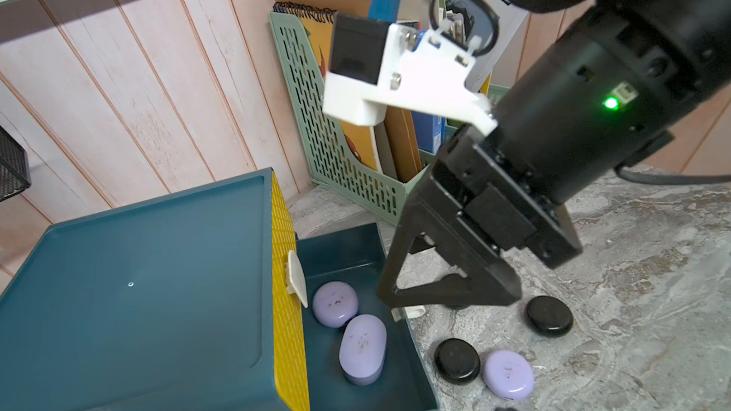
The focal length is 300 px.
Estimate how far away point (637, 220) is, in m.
0.430
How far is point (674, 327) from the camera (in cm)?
33.4
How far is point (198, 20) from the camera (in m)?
0.416
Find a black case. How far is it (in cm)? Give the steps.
Location: (457, 361)
Edge pixels: (438, 372), (475, 349)
Size in the image = sqrt((475 - 438)^2 + (372 - 349)^2) = 44 px
Actual size ≈ 4.7 cm
Depth = focal length * actual size / size in the image = 300 * 4.7 / 44 = 32.0 cm
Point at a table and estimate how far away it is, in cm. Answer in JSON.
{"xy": [672, 300], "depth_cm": 35.3}
